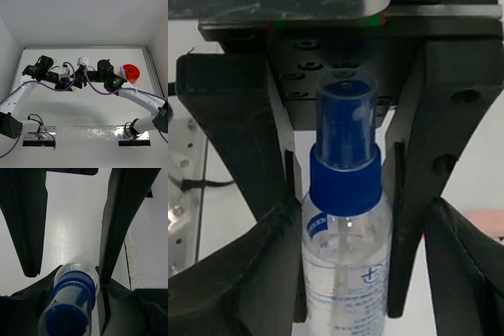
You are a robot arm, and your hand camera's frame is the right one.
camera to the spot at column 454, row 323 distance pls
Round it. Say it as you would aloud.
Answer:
Four inches
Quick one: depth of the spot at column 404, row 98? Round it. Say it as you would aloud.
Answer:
Six inches
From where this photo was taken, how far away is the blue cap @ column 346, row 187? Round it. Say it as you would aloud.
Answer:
Six inches
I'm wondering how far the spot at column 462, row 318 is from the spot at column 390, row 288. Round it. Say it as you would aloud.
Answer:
Three inches
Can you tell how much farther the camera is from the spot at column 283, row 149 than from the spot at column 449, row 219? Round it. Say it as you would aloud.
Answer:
One inch
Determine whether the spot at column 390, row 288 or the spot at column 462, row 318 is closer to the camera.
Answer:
The spot at column 462, row 318
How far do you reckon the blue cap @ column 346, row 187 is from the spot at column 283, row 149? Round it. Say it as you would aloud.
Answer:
One inch
